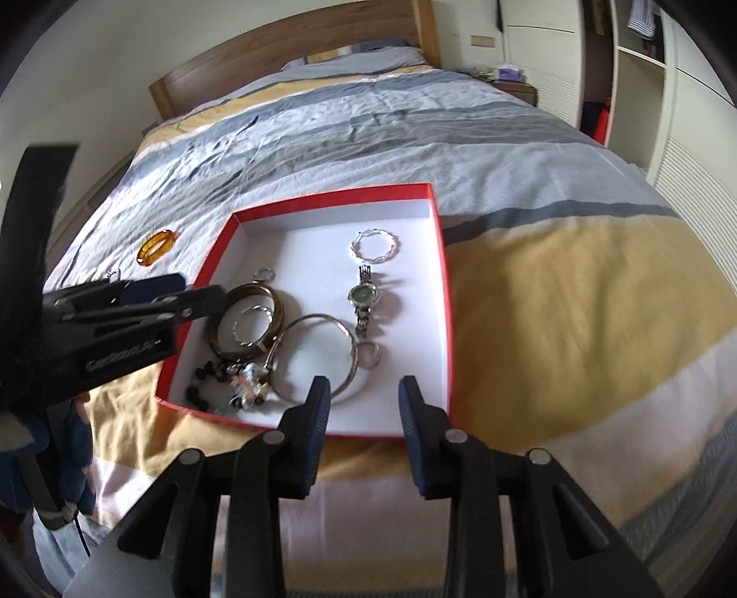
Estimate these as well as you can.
In the comparison between the point at (248, 517) and the point at (222, 323), the closer to the camera is the point at (248, 517).
Relative to the camera, the point at (235, 189) sits at a depth of 15.4 inches.
The range from the camera to the point at (313, 532) is 4.6 inches.
From the lens, the point at (236, 87) is about 47.0 inches away.
